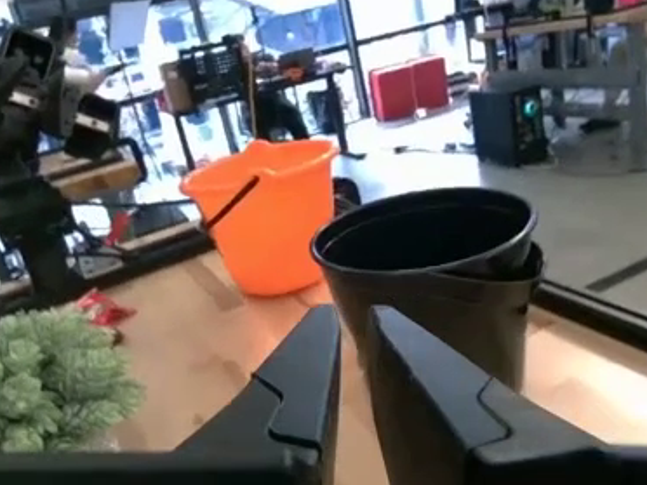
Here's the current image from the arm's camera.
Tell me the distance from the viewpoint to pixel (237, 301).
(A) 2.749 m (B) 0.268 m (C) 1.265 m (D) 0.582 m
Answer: D
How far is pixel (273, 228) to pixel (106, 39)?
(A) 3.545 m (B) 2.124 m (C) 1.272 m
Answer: A
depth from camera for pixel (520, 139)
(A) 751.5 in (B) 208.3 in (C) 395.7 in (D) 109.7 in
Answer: D
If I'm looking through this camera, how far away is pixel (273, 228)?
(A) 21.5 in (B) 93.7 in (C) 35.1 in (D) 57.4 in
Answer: A
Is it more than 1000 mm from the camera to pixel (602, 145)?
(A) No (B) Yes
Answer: B
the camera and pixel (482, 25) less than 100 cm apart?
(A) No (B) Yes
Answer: A
